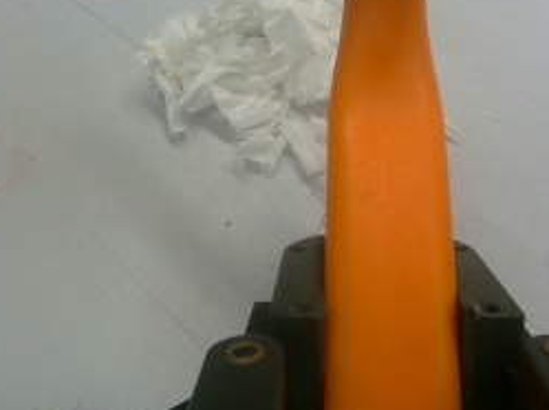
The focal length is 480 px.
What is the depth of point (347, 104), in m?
0.093
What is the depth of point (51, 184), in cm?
22.8
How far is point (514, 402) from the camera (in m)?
0.074
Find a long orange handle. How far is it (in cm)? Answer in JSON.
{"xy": [391, 206], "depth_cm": 8.6}
